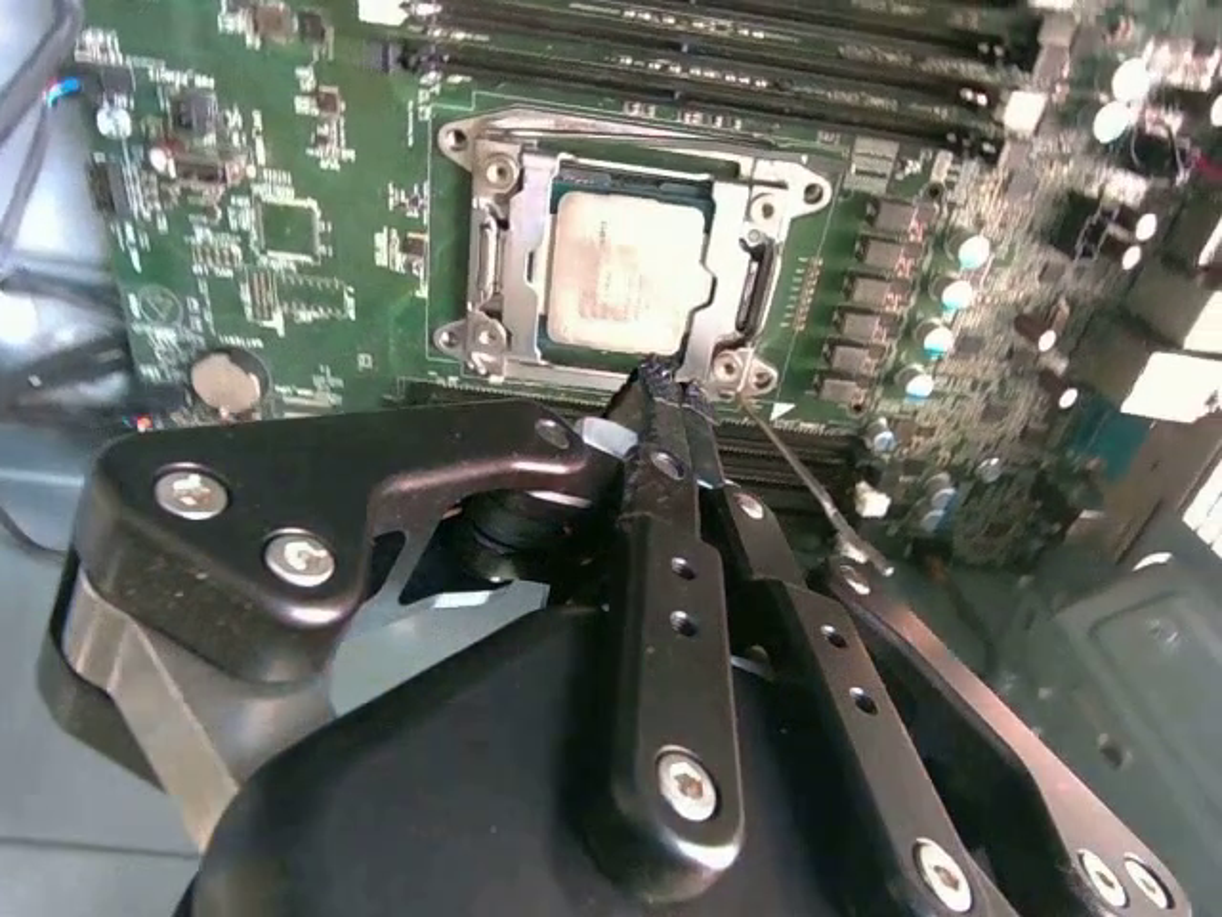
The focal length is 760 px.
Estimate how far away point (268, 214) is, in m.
0.20
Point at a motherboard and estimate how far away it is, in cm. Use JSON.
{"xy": [871, 211], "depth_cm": 20.0}
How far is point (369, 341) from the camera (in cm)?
22.4
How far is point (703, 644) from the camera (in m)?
0.08
